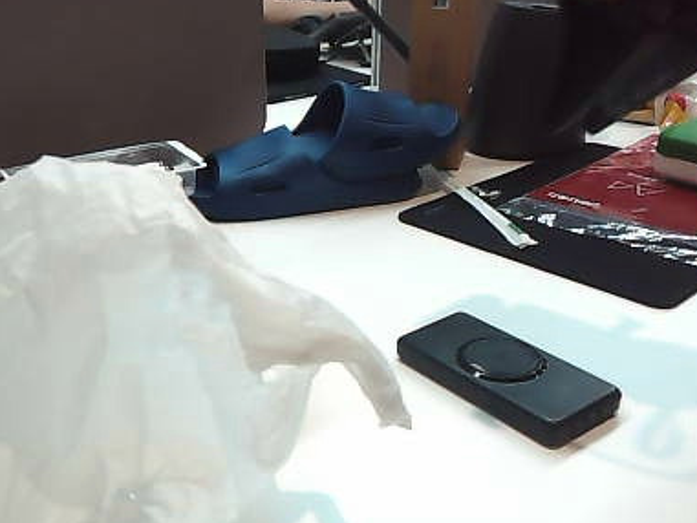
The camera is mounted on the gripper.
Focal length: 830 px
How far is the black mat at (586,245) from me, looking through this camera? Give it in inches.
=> Depth: 30.9 in.
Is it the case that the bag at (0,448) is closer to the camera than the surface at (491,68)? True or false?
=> true
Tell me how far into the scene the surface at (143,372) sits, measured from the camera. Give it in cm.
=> The depth is 35.0 cm.
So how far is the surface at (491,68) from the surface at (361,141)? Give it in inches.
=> ~9.6 in
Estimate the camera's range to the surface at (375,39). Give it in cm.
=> Roughly 110.5 cm from the viewpoint.
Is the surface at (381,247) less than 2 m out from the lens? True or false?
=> true
